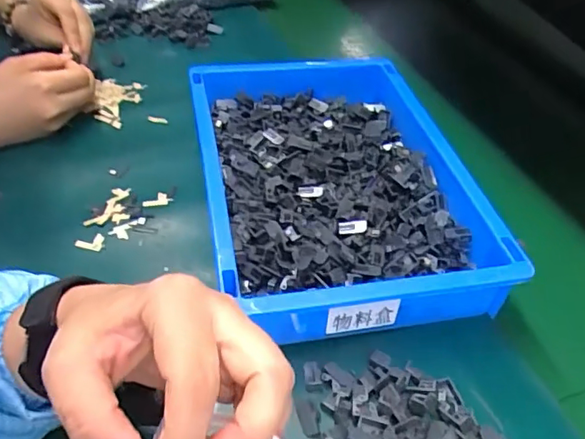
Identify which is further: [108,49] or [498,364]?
[108,49]

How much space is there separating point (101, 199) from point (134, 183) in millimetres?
35

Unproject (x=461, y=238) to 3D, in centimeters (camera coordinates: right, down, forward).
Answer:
(12.9, 1.4, 41.6)

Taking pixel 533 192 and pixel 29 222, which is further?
pixel 533 192

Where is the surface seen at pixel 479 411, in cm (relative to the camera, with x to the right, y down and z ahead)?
(11.9, 12.2, 34.7)

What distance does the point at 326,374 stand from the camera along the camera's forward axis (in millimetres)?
362

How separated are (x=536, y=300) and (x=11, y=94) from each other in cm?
52.6

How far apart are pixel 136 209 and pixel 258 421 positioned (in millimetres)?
334

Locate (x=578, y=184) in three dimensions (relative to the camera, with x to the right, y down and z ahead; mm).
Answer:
(350, -42, 666)

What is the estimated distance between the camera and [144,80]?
0.664m

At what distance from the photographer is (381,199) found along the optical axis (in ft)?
1.484

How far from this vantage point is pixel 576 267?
47.3 cm

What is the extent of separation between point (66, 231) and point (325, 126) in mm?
258

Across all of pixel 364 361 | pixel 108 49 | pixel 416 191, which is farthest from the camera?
pixel 108 49

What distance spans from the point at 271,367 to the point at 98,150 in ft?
1.401

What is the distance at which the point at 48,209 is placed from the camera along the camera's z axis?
0.494 metres

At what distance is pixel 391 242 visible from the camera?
1.333ft

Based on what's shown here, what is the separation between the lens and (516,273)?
363 mm

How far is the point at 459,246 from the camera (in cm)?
41.8

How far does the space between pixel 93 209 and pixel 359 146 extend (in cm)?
25.3

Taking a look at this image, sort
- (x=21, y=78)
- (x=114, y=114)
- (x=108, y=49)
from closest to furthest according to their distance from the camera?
(x=21, y=78) < (x=114, y=114) < (x=108, y=49)

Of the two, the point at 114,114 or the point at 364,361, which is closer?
the point at 364,361

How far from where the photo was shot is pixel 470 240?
16.38 inches
